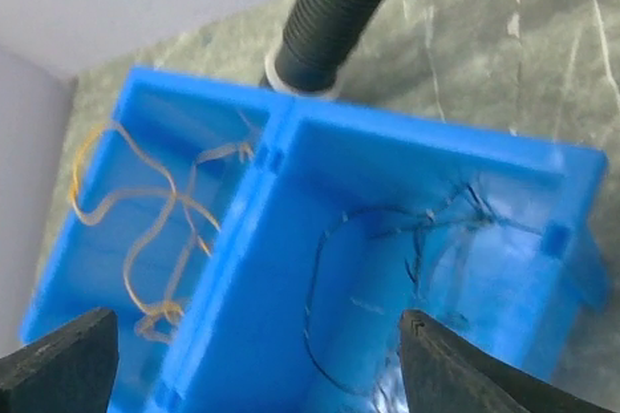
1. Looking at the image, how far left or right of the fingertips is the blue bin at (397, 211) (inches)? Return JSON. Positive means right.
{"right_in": 3.2}
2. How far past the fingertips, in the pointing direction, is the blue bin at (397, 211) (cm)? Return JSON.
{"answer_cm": 17.0}
